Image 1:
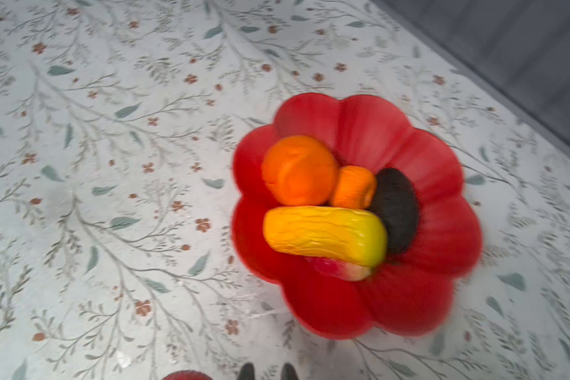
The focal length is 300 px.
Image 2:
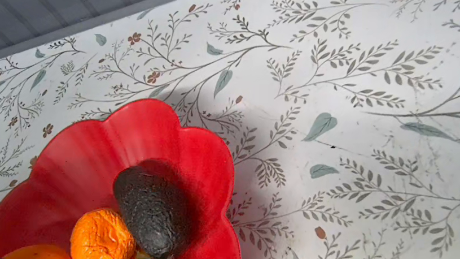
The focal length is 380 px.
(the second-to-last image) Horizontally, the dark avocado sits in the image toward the right.
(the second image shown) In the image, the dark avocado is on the left.
